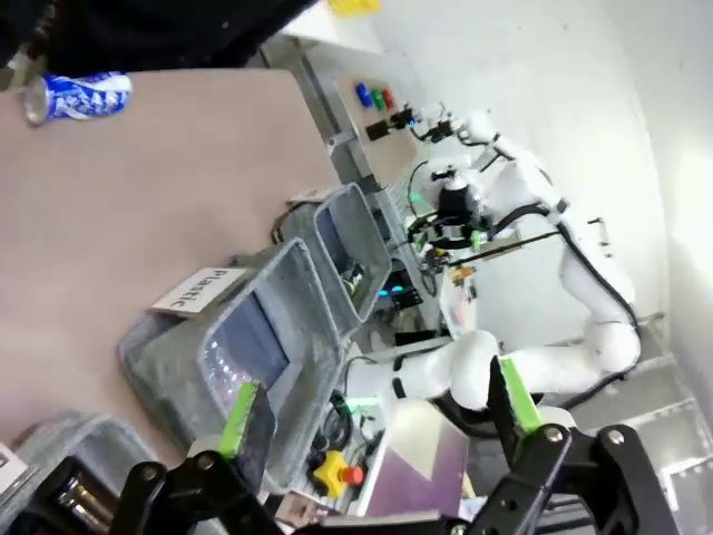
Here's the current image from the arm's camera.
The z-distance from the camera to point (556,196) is 0.75 m.
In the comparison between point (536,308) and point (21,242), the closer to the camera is point (21,242).
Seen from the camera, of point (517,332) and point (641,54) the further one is point (517,332).
